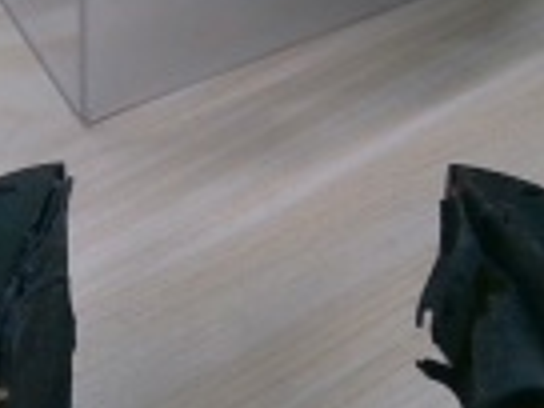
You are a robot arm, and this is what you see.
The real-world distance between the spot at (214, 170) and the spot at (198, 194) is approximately 0.8 centimeters.
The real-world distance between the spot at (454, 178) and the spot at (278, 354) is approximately 6.6 centimeters.
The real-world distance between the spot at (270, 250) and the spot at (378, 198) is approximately 2.9 centimeters.
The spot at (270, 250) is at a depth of 18.2 centimeters.
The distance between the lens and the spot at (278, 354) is 16.9 centimeters.
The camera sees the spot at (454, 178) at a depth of 11.5 centimeters.
